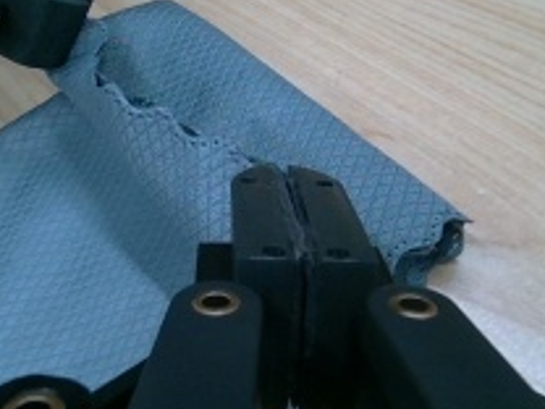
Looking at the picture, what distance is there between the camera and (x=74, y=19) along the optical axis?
0.143 metres

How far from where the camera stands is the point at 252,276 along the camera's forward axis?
0.077m

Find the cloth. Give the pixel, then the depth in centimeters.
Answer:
(9, 276), 13.7 centimeters

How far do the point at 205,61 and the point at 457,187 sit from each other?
78 mm

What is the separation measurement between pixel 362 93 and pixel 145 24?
6.9cm

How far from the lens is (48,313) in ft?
0.417

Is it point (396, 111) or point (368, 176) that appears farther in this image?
point (396, 111)

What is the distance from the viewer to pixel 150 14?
173 mm

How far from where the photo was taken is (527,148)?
0.513ft

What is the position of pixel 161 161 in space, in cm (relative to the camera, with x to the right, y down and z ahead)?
(-2.5, -1.0, 12.5)

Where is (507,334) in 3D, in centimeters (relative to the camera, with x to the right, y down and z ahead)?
(5.1, 2.8, 12.8)

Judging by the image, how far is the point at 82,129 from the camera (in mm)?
161

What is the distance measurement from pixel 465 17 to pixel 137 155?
0.121 meters

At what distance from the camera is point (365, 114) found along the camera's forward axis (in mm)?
168

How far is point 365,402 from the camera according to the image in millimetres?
77

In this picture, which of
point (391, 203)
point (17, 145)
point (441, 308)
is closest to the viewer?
point (441, 308)

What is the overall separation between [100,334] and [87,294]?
0.011 m

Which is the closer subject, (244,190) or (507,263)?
(244,190)
